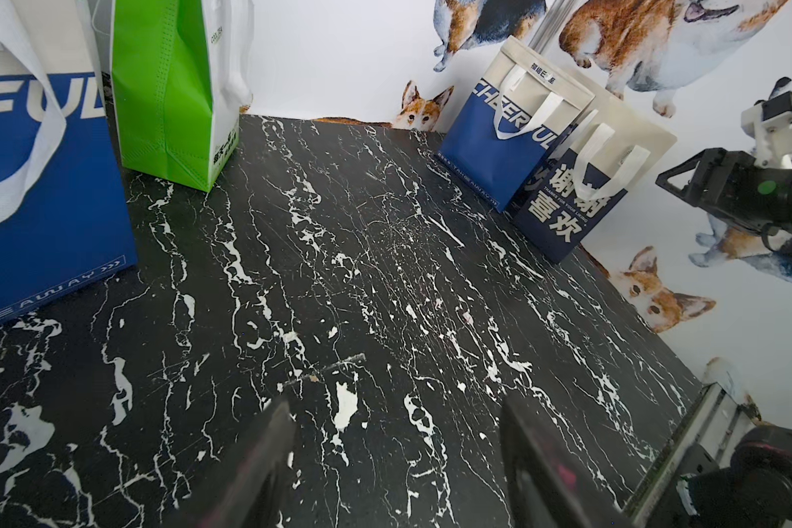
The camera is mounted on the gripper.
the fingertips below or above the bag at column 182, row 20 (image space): below
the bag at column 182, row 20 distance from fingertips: 355 millimeters
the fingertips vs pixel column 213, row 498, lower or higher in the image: higher
